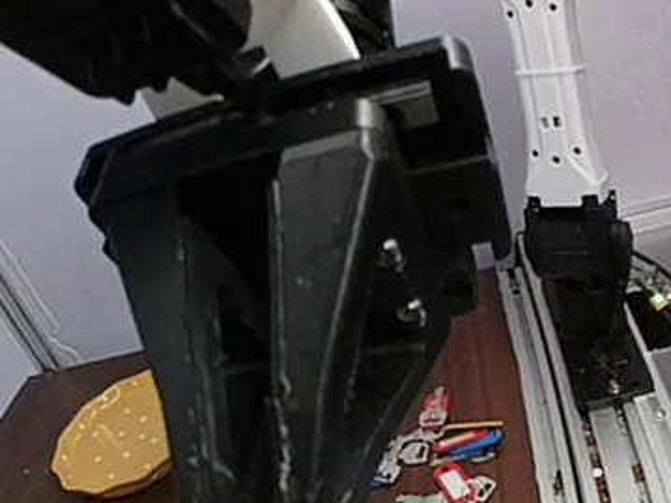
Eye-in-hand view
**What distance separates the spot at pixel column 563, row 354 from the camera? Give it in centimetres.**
54.4

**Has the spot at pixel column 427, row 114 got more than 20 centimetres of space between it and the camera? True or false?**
False.

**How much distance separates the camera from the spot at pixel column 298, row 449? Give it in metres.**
0.099

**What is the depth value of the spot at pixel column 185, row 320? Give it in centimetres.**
11.5

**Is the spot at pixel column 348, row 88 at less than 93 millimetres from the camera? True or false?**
False.

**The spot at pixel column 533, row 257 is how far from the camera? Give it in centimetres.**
49.5

